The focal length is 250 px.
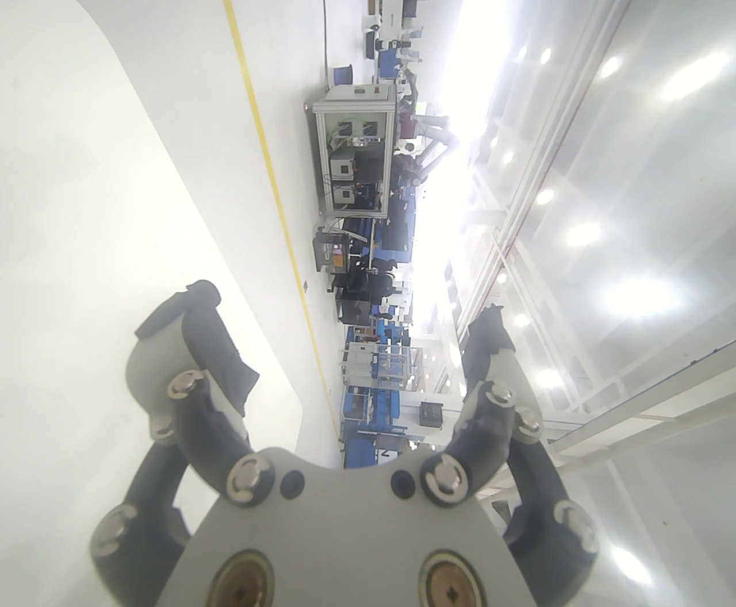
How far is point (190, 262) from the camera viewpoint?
347 millimetres

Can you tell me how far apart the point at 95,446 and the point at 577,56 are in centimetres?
732.5

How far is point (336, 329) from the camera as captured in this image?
5.28 metres

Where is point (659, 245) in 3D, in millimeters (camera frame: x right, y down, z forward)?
(4198, -769, 3530)

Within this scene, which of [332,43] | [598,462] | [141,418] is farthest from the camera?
[598,462]

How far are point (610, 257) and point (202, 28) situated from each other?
225.23 inches

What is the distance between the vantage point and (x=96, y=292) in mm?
234

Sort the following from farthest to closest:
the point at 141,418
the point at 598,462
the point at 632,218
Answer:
1. the point at 598,462
2. the point at 632,218
3. the point at 141,418

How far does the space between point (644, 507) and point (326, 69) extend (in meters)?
7.48

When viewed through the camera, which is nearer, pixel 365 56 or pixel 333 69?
pixel 333 69

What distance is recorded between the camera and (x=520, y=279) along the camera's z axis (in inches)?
233.04

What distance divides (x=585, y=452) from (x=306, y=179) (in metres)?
6.58

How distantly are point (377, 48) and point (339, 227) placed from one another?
13.507ft

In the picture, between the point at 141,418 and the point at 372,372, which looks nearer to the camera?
the point at 141,418

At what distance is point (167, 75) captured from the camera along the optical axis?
109.2 cm

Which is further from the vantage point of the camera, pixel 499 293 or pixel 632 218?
pixel 499 293

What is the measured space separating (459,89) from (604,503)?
8041 millimetres

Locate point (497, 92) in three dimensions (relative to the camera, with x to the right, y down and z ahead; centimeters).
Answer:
(309.3, -450.7, 552.7)

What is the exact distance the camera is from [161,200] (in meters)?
0.30

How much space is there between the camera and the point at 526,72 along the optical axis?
530.7 centimetres

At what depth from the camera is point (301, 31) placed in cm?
240.4

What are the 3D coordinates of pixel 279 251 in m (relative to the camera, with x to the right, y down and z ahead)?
(-0.673, -0.451, 2.301)

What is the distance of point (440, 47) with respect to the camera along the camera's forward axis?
16.339 feet
